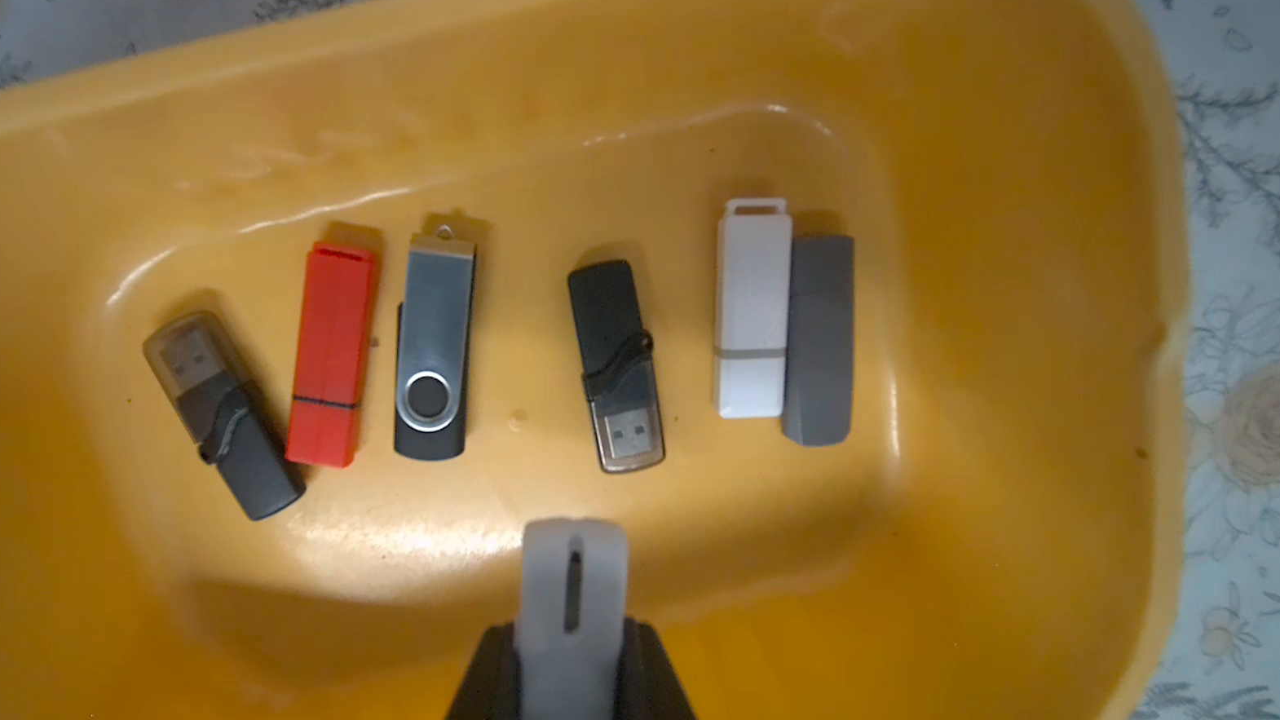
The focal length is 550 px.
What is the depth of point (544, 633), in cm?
7.5
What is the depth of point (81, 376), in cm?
14.7
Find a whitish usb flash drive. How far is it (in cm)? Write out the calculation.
Position in the image: (571, 580)
Opposite edges: (517, 671), (619, 675)
Size in pixels = sqrt((619 - 517)**2 + (675 - 671)**2) = 102 px
True size ~ 1.4 cm
Depth = focal length * true size / size in pixels = 550 * 1.4 / 102 = 7.5 cm
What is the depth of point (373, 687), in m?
0.167
